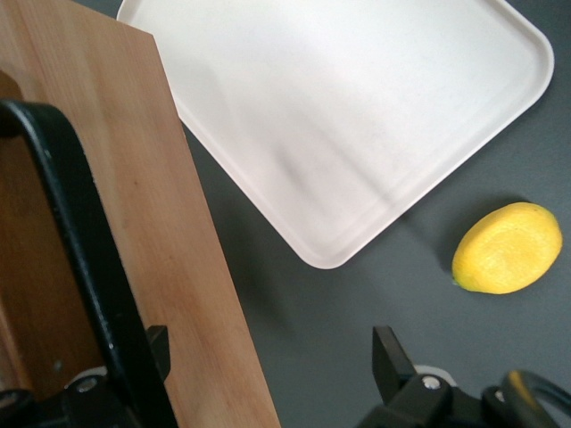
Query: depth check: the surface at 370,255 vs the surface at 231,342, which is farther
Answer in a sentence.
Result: Comparing how far the surface at 370,255 and the surface at 231,342 are from the camera, the farther is the surface at 370,255.
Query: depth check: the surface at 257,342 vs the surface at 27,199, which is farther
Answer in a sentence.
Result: Comparing how far the surface at 257,342 and the surface at 27,199 are from the camera, the farther is the surface at 257,342.
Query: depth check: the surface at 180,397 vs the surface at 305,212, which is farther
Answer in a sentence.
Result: Comparing how far the surface at 180,397 and the surface at 305,212 are from the camera, the farther is the surface at 305,212.
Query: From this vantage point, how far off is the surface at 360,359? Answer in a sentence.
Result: The scene depth at the surface at 360,359 is 36.6 cm.
